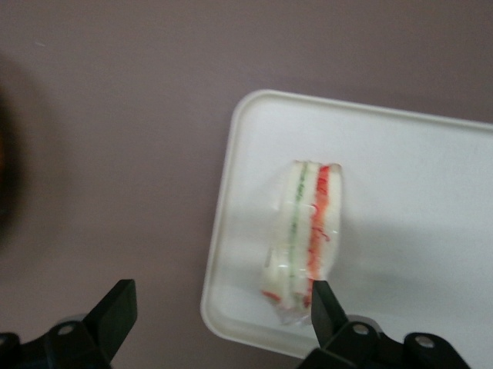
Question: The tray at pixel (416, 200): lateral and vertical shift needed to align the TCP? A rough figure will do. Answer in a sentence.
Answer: Before approaching the tray at pixel (416, 200), the arm must first move 174 mm right and 20 mm up.

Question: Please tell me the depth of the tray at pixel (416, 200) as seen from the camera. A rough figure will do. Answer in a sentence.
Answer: From the viewpoint of this photo, the tray at pixel (416, 200) is 286 mm away.

